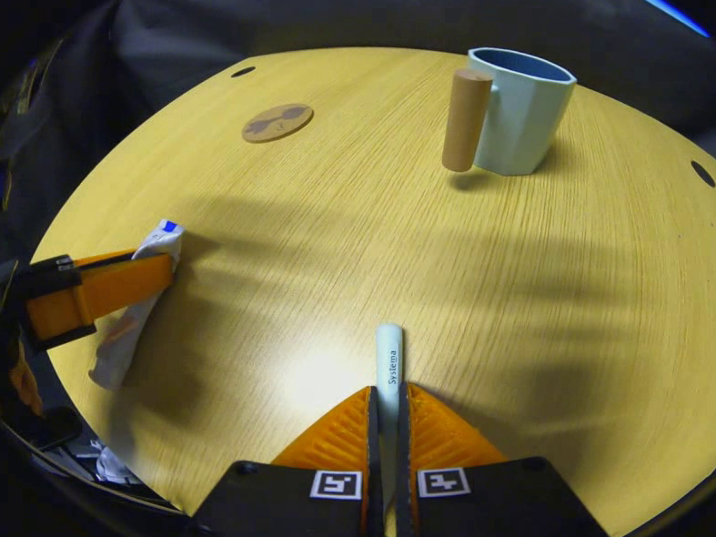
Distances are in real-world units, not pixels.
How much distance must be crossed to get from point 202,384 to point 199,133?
345mm

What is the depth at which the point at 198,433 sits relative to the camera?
0.459 ft

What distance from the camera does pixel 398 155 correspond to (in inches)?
8.69

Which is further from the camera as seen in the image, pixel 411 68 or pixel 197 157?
pixel 411 68

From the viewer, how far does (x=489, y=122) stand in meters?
0.16

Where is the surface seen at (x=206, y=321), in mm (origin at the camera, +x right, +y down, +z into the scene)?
(-104, 40, 177)

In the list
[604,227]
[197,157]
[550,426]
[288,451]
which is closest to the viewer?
[288,451]

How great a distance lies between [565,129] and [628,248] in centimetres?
17.1

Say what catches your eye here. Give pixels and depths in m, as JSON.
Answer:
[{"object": "desktop", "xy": [578, 299], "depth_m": 0.142}, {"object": "coaster", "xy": [277, 123], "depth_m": 0.271}, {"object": "toothbrush", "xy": [388, 368], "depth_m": 0.138}, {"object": "cup", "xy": [523, 112], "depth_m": 0.140}]

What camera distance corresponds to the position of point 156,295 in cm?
17.8

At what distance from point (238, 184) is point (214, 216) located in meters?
0.04

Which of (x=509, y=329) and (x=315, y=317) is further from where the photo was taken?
(x=315, y=317)

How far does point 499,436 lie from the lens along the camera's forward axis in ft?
0.38

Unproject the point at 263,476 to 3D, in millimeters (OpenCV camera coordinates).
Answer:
(-30, 69, 62)

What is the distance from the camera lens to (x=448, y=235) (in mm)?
178

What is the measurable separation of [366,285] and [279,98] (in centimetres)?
32.0

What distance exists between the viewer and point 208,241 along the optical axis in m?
0.21

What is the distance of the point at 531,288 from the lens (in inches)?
5.98
